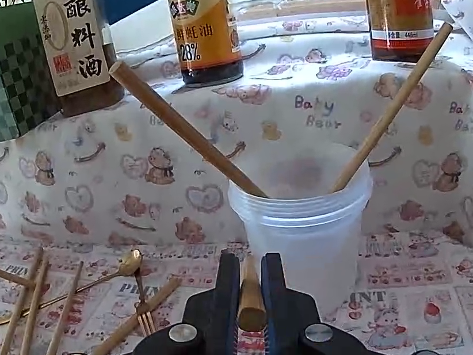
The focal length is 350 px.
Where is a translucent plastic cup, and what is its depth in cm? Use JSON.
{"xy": [311, 226], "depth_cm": 20.1}
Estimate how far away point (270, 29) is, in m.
0.368
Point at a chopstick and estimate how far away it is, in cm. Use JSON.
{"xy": [119, 71], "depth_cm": 13.4}
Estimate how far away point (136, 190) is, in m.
0.329
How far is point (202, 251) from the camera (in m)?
0.339
